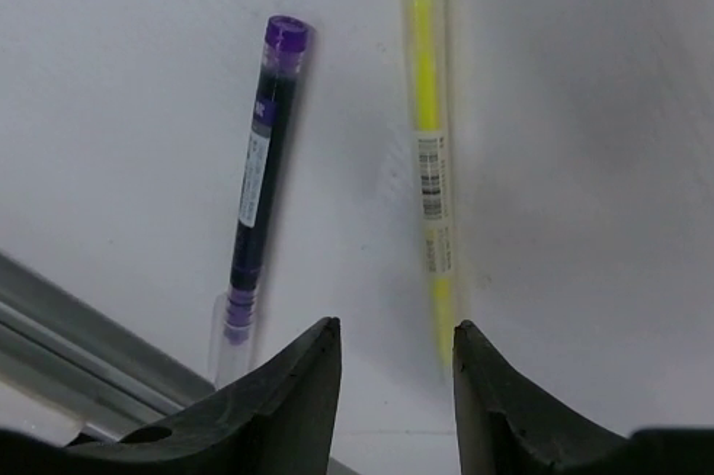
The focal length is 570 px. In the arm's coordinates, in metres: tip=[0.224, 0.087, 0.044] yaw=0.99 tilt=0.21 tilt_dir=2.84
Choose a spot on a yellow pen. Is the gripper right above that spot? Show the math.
Yellow pen: pixel (425, 13)
Going straight down, the gripper lands at: (405, 249)
Offset right in the image ≈ 0.006 m
Offset up in the image ≈ 0.071 m
Image right, in the arm's axes = (cos(yaw), sin(yaw)) = (cos(0.99), sin(0.99)) = (0.549, 0.836)
Image up, in the arm's axes = (-sin(yaw), cos(yaw)) = (-0.836, 0.549)
Move = offset right × image right + offset up × image up = 0.006 × (0.549, 0.836) + 0.071 × (-0.836, 0.549) = (-0.056, 0.044) m
Goal = tip + move = (0.224, 0.087) + (-0.056, 0.044) = (0.168, 0.131) m
Distance to move = √((-0.056)² + 0.044²) = 0.071 m
Lined up (within 0.02 m)? 0.071 ≥ 0.02, so no
